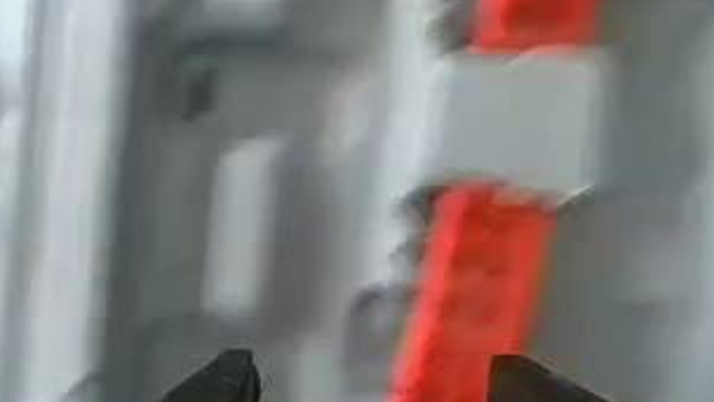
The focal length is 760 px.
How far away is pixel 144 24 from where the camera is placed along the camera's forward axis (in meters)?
0.15

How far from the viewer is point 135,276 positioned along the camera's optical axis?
5.82 inches

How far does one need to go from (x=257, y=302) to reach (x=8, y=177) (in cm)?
5.8

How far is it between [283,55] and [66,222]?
55 mm

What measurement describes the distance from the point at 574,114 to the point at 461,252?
0.03 metres

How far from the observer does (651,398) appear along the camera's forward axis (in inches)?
5.40

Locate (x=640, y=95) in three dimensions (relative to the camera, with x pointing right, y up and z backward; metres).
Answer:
(0.050, 0.019, -0.142)

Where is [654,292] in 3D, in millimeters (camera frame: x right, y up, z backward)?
(53, -17, -139)

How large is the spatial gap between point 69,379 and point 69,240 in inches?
1.10

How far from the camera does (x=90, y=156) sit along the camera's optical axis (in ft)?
0.49

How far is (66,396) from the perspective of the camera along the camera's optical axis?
0.14 meters

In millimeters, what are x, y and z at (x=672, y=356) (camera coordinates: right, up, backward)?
(56, -28, -138)

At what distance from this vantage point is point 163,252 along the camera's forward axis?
0.486 ft

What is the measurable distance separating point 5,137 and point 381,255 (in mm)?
80

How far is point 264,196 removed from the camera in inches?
5.81

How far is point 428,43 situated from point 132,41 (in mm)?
59

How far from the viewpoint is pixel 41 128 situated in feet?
0.50

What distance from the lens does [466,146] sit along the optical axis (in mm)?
134
